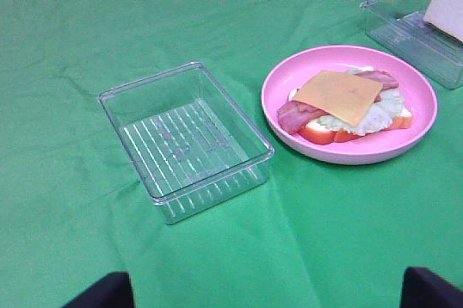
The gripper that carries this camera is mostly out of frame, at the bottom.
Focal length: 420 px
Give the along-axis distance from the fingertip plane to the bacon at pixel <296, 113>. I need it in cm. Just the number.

40.5

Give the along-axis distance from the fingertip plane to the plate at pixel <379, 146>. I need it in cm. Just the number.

37.9

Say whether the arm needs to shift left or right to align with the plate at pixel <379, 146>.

right

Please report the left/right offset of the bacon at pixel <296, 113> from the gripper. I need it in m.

right: 0.044

